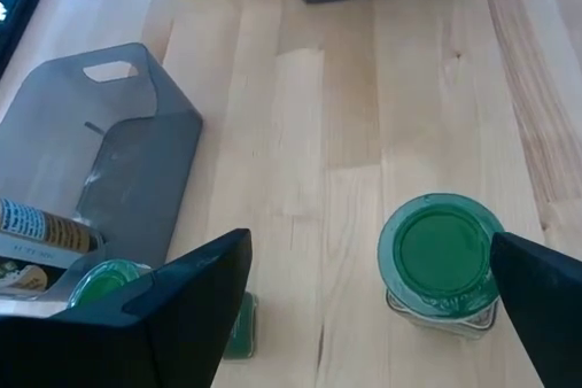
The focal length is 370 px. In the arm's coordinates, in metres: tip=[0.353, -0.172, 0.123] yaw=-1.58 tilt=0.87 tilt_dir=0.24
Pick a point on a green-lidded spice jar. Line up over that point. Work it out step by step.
Green-lidded spice jar: pixel (441, 227)
Spot straight below the gripper: (378, 272)
Gap right in the picture ≈ 0.024 m
Gap up in the picture ≈ 0.013 m
Picture right, in the arm's axes = (cos(yaw), sin(yaw)) = (cos(-1.58), sin(-1.58)) = (-0.009, -1.000)
Picture up, in the arm's axes = (-sin(yaw), cos(yaw)) = (1.000, -0.009)
Move = gap right × picture right + gap up × picture up = 0.024 × (-0.009, -1.000) + 0.013 × (1.000, -0.009) = (0.013, -0.024) m
Goal = tip + move = (0.353, -0.172) + (0.013, -0.024) = (0.366, -0.196) m
Distance to move = √(0.013² + (-0.024)²) = 0.027 m
Lined up already (within 0.02 m)? 0.027 ≥ 0.02, so no
